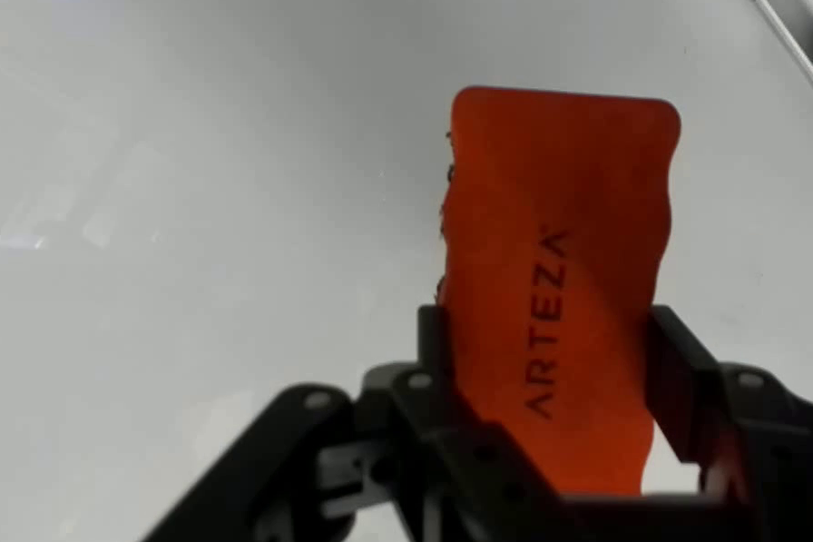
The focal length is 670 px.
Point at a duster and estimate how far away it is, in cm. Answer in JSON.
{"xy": [555, 290], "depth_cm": 15.9}
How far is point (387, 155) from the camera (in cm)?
34.8
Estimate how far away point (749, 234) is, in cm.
42.9
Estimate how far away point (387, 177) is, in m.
0.354
